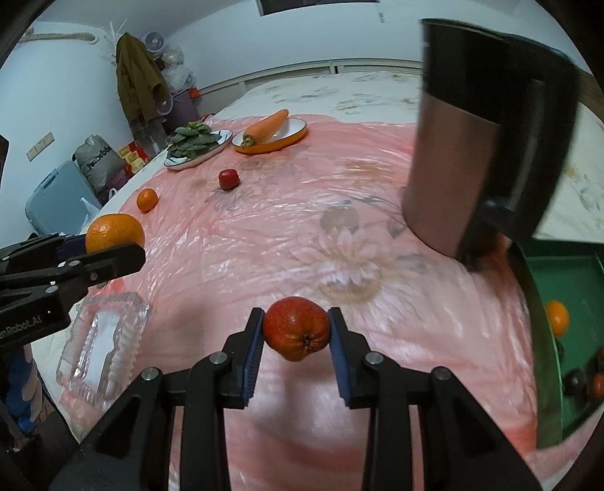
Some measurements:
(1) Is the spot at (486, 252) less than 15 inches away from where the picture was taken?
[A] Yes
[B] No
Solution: A
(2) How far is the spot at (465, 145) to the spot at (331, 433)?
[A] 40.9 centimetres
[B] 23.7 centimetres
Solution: B
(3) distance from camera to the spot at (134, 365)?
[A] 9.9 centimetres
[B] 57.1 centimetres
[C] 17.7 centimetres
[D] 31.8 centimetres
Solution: C
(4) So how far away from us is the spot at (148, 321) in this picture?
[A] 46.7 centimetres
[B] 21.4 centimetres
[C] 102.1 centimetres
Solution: B
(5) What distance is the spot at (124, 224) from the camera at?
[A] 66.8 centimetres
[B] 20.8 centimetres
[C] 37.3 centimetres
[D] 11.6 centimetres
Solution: D
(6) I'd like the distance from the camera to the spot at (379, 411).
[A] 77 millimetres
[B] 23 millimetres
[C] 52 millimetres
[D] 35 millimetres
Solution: C
